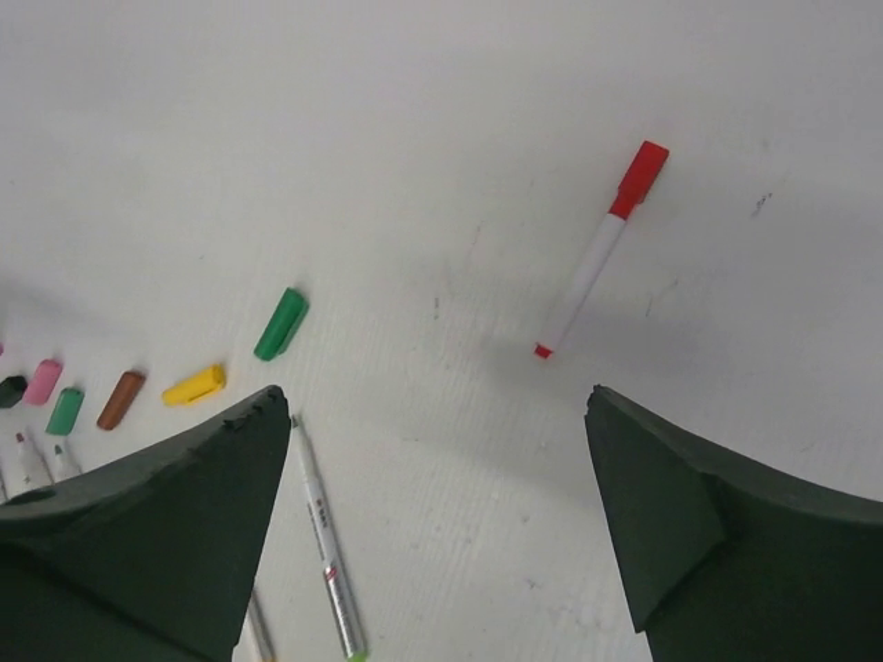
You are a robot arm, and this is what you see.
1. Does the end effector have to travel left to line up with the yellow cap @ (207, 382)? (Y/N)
Y
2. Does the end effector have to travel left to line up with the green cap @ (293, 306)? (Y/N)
Y
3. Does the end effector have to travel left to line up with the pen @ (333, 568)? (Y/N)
Y
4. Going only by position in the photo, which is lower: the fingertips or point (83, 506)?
Point (83, 506) is lower in the photo.
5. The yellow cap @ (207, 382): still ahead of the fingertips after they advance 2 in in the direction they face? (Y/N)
Y
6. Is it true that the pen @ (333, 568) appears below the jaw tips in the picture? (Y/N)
Y.
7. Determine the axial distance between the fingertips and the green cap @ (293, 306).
Still 0.113 m.
